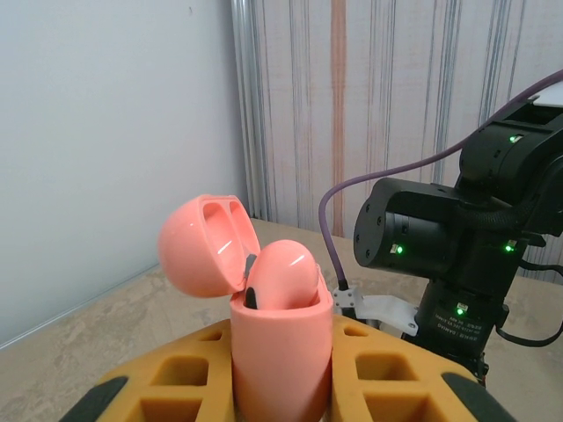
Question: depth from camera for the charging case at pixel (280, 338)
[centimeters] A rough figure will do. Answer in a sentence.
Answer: The camera is separated from the charging case at pixel (280, 338) by 6 cm.

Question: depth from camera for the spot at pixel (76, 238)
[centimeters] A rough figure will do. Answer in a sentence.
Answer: The camera is separated from the spot at pixel (76, 238) by 67 cm.

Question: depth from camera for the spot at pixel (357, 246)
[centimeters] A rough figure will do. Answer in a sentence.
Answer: The camera is separated from the spot at pixel (357, 246) by 29 cm.

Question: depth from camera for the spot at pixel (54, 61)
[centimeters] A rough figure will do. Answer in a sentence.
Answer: The camera is separated from the spot at pixel (54, 61) by 58 cm.

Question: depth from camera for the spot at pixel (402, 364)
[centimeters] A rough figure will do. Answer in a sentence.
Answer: The camera is separated from the spot at pixel (402, 364) by 7 cm.

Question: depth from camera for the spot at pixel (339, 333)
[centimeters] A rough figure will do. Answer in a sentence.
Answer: The camera is separated from the spot at pixel (339, 333) by 8 cm.

